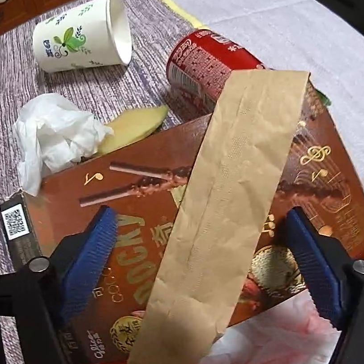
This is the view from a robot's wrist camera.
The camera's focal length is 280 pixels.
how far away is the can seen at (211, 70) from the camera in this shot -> 17.6 cm
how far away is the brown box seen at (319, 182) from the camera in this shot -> 12.3 cm
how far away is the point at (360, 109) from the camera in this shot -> 24.6 cm
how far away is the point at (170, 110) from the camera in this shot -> 24.8 cm
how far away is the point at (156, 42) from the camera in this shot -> 29.4 cm
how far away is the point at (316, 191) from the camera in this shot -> 12.2 cm
